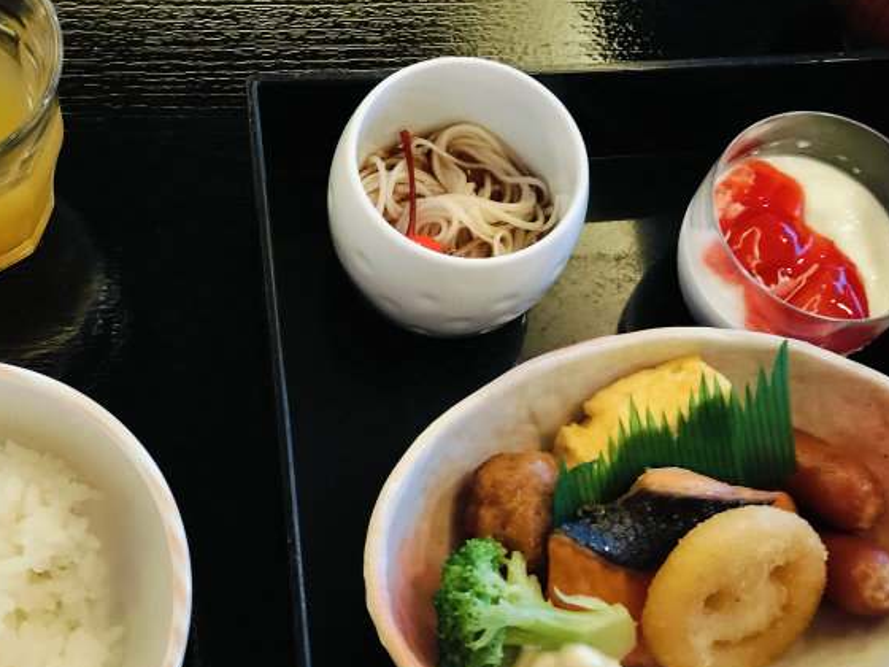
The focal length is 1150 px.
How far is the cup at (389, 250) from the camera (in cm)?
35.5
